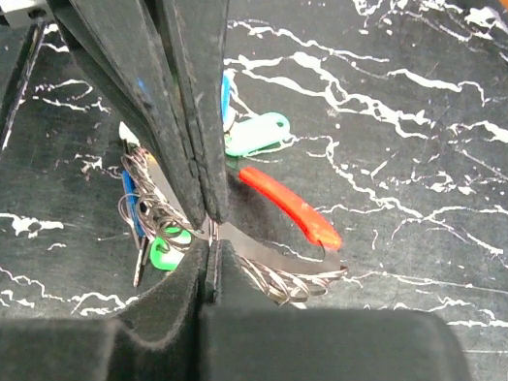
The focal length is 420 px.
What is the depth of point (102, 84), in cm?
14.5
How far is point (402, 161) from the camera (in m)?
0.295
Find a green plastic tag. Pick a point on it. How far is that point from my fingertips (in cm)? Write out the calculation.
Where the fingertips would meet: pixel (210, 248), depth: about 14.9 cm
Green plastic tag: pixel (256, 133), depth: about 27.2 cm
Ahead = object depth - fingertip depth = 27.2 - 14.9 = 12.3 cm
Right of the fingertips: about 2.3 cm
Down from the fingertips: about -5.9 cm
Distance = sqrt(ahead^2 + right^2 + down^2) = sqrt(12.3^2 + 2.3^2 + (-5.9)^2) = 13.8 cm
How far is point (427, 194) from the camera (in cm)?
28.8
